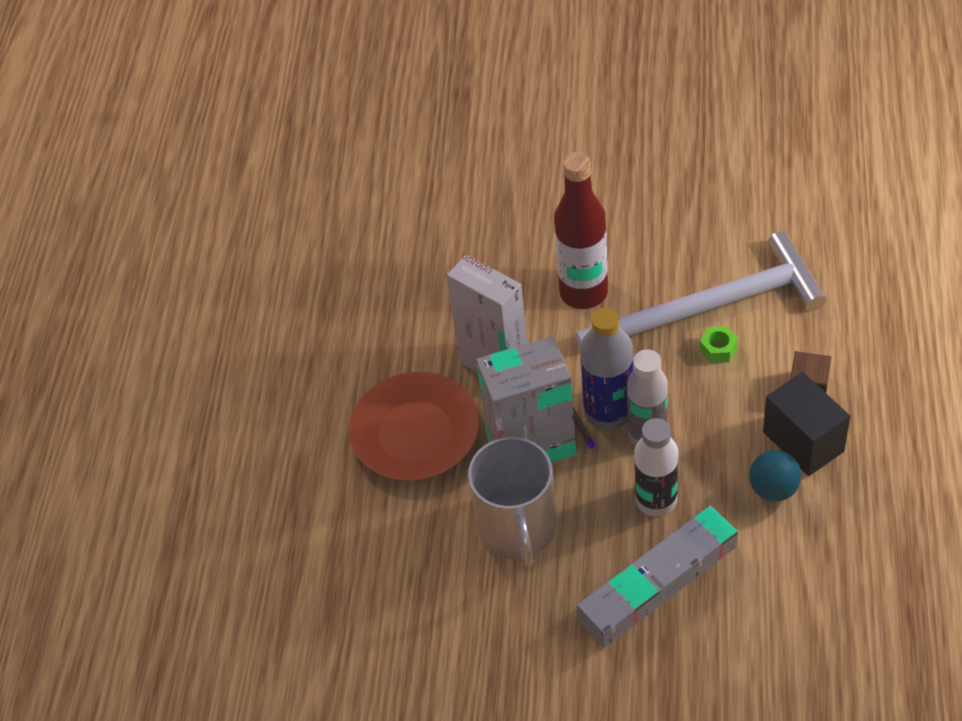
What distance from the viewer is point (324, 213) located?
7.172 feet

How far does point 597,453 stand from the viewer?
76.07 inches

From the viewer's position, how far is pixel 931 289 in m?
2.032

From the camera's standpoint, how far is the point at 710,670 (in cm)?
176.1

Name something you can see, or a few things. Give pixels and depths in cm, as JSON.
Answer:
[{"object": "box", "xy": [485, 311], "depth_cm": 189.3}]

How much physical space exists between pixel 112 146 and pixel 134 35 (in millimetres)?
220

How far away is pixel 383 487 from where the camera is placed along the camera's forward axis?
1.929 meters

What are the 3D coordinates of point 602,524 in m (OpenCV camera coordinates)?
(0.135, 0.183, 1.876)

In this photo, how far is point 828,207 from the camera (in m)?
2.122

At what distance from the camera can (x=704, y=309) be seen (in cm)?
202.5

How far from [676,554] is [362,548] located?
0.351 meters

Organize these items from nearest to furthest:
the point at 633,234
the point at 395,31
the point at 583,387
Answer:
the point at 583,387
the point at 633,234
the point at 395,31

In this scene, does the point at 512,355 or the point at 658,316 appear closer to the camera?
the point at 512,355

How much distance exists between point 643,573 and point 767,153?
0.659 m

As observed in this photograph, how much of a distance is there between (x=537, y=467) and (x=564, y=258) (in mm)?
280

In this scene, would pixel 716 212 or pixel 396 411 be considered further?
pixel 716 212

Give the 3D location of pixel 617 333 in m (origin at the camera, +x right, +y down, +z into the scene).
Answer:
(0.149, -0.029, 1.841)

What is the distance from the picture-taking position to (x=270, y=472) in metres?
1.954
